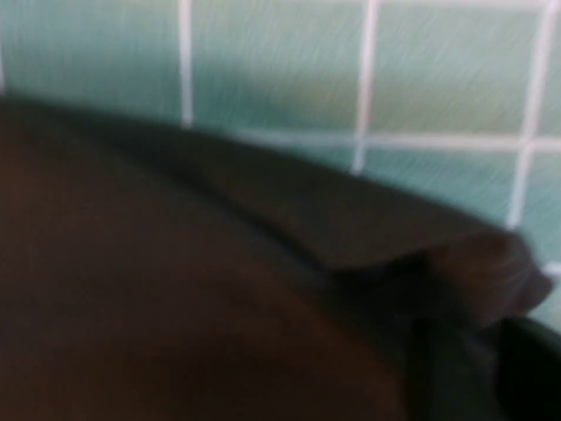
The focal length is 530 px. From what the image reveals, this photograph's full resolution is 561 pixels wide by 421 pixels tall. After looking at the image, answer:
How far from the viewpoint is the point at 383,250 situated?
0.152 meters

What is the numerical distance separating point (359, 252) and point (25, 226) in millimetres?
93

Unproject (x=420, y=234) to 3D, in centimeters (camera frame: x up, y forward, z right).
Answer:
(-0.7, 15.2, 4.0)

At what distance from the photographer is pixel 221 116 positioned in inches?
5.82

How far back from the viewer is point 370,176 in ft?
0.507

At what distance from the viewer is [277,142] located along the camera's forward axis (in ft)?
0.493

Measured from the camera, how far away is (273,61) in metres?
0.144

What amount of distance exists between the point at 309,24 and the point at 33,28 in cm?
7.1

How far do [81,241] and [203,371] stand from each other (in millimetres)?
51

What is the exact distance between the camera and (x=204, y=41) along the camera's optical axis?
14.2cm

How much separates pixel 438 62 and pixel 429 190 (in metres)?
0.036

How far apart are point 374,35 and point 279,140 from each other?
0.038m

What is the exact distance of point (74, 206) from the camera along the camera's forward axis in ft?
0.480

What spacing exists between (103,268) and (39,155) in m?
0.035

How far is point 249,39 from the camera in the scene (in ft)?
0.467

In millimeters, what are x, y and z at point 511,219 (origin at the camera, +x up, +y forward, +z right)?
(-3, 161, 70)

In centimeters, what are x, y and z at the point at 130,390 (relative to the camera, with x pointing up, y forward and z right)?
(-5.3, 15.5, -4.4)

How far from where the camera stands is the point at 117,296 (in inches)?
5.94
